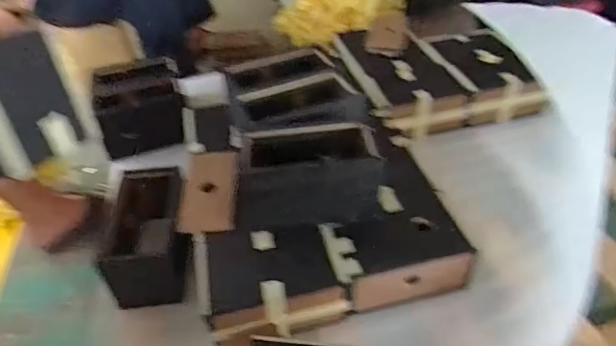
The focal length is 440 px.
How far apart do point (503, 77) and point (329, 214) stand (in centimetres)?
60.7

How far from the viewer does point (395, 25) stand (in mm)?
1182

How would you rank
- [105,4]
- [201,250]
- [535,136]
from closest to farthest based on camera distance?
1. [201,250]
2. [535,136]
3. [105,4]

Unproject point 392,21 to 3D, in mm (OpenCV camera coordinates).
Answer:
(228, -410, 1190)

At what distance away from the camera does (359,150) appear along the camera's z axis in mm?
678

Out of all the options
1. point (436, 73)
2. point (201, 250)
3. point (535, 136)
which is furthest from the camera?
point (436, 73)

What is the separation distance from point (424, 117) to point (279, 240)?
501 mm

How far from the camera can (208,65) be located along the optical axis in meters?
1.59

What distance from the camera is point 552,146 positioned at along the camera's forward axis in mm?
908

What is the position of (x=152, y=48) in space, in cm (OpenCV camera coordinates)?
(-53.7, -43.1, 152.0)

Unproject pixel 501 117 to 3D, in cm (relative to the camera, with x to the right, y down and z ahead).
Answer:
(46.3, -13.3, 104.9)

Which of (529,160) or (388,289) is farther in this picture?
(529,160)

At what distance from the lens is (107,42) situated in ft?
4.81

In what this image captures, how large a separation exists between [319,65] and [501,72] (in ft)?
1.56

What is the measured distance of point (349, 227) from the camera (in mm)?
700

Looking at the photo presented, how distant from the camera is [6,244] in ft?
3.31

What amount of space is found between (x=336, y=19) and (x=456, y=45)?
505 millimetres

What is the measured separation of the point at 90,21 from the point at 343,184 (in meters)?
1.16

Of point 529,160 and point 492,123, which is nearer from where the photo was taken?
point 529,160

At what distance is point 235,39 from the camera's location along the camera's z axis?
62.51 inches

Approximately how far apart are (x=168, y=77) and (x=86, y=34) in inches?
19.95

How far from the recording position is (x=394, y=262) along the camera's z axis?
0.71 m
